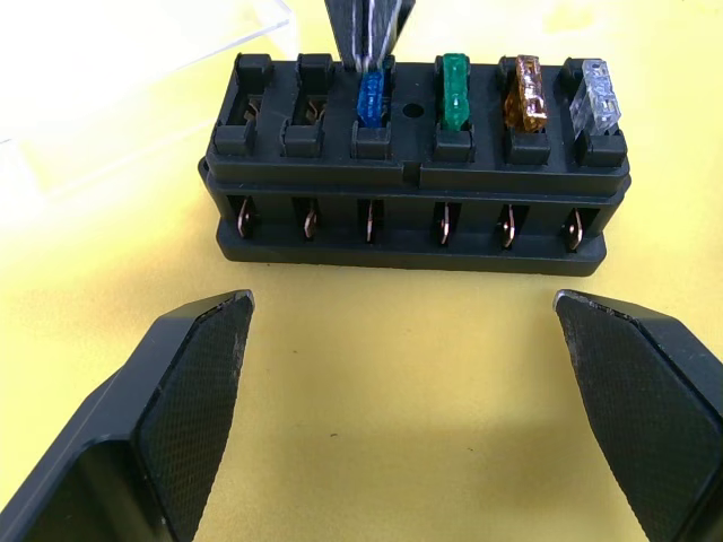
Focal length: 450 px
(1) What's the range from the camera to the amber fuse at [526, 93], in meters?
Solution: ~0.093 m
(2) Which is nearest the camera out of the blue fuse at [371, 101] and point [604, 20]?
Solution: the blue fuse at [371, 101]
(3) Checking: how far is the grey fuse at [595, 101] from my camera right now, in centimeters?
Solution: ~9.3 cm
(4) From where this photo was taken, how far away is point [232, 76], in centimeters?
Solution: ~10.9 cm
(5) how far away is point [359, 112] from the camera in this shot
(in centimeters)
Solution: ~9.6 cm
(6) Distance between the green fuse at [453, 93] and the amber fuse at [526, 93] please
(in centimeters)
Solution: ~1.5 cm
